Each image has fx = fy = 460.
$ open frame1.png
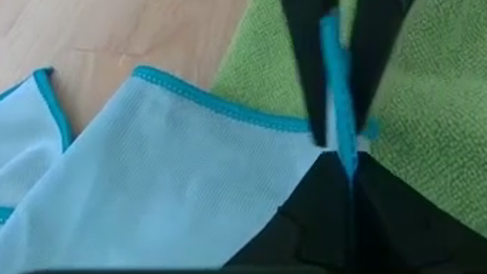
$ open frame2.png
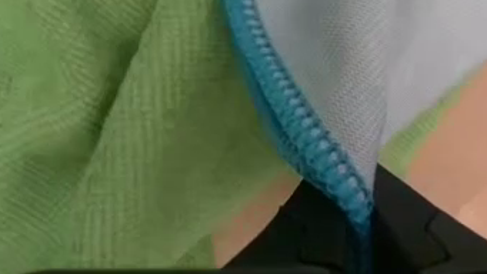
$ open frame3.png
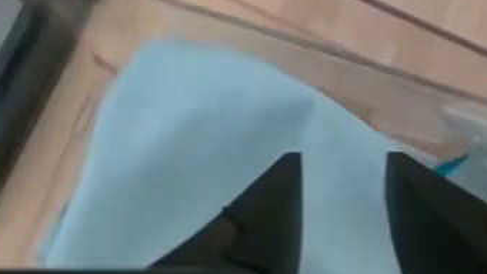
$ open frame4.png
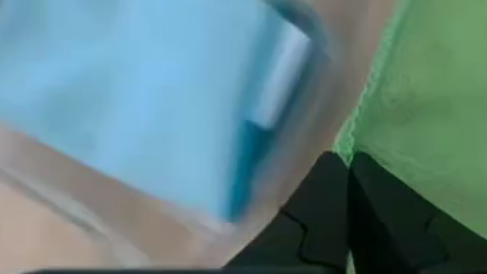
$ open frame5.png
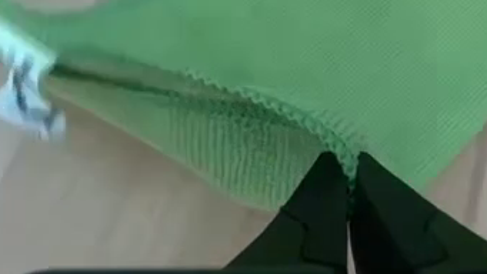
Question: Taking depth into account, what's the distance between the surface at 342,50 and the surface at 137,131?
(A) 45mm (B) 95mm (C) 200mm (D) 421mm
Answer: (B) 95mm

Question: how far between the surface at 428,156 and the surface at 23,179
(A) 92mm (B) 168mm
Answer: (B) 168mm

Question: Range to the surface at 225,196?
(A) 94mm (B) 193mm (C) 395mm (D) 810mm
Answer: (B) 193mm

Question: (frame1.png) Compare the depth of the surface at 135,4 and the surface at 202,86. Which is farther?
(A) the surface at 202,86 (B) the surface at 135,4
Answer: (B) the surface at 135,4

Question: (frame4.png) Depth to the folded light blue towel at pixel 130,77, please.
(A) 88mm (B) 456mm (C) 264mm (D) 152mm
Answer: (C) 264mm

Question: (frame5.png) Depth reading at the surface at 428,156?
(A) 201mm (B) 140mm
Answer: (A) 201mm

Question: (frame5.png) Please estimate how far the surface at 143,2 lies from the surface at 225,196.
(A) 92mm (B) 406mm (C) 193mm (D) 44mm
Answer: (A) 92mm

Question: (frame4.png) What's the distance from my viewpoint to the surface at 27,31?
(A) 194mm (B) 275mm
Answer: (B) 275mm

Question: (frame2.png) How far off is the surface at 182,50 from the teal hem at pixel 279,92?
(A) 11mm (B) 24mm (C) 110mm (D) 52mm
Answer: (B) 24mm

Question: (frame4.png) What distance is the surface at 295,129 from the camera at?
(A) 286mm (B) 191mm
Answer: (A) 286mm

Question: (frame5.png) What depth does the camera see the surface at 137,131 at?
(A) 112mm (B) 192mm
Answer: (B) 192mm

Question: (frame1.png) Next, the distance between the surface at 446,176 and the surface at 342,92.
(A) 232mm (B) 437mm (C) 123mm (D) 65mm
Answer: (D) 65mm

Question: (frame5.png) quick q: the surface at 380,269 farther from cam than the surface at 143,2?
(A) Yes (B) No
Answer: (B) No

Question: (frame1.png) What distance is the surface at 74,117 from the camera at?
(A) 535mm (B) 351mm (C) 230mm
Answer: (C) 230mm

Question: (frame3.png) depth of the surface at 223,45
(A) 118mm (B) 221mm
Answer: (B) 221mm

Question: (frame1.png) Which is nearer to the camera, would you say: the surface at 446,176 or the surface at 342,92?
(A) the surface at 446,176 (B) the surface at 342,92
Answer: (B) the surface at 342,92

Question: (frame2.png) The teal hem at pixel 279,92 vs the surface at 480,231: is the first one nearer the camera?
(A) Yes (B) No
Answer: (A) Yes

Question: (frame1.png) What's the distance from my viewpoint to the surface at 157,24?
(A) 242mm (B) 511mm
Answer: (A) 242mm

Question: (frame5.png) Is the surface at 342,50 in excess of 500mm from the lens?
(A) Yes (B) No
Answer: (B) No

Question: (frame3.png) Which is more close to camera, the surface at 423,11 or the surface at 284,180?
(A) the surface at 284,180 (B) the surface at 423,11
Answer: (A) the surface at 284,180

